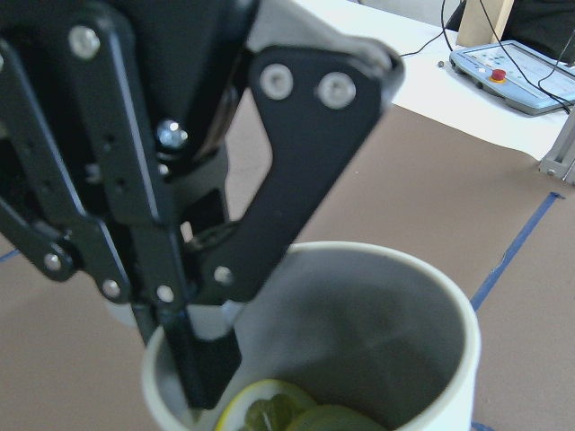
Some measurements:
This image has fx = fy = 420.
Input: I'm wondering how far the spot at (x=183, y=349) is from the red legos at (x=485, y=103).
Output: not in the image
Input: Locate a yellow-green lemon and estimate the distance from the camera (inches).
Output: (x=296, y=417), 6.0 inches
